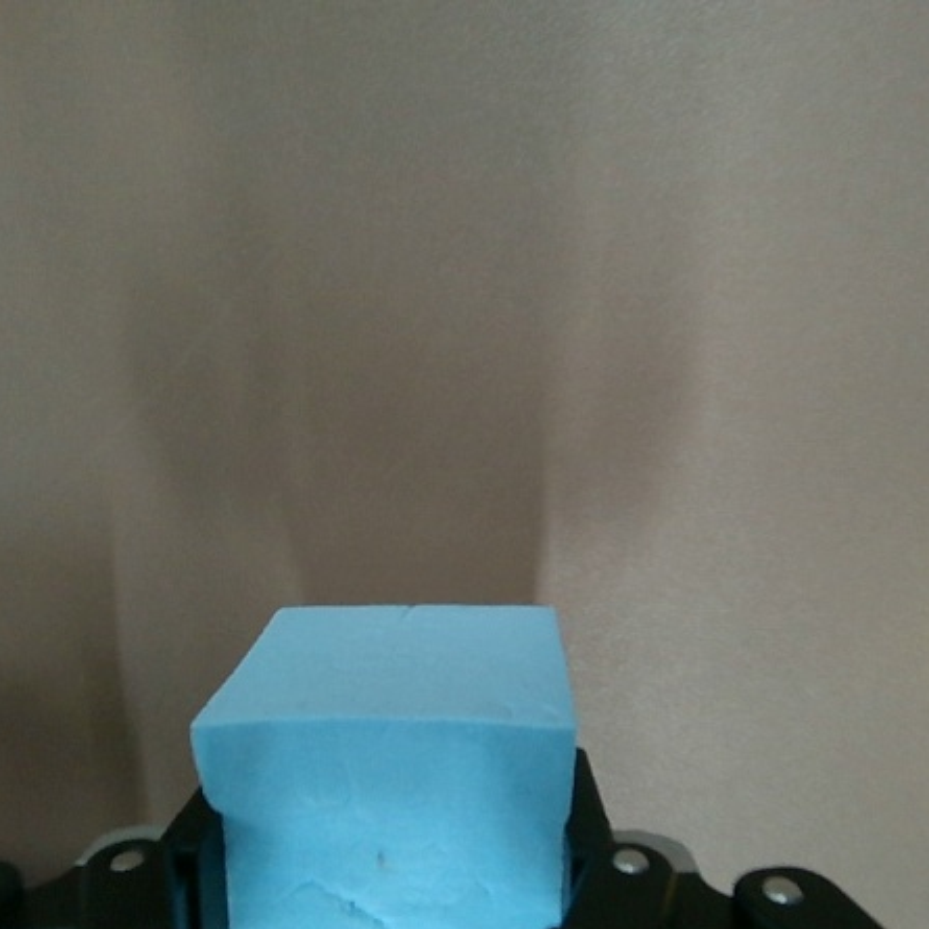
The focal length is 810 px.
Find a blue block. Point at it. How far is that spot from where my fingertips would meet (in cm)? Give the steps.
Where the fingertips would meet: at (404, 815), depth ≈ 16.4 cm
Blue block: at (387, 746), depth ≈ 12.7 cm
Ahead = object depth - fingertip depth = 12.7 - 16.4 = -3.7 cm
Right of the fingertips ≈ 0.0 cm
Down from the fingertips ≈ -2.5 cm
Distance = √(ahead² + right² + down²) = √((-3.7)² + 0.0² + (-2.5)²) = 4.5 cm
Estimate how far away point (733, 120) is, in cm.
19.1
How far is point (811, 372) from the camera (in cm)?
20.1
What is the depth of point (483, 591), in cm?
22.3
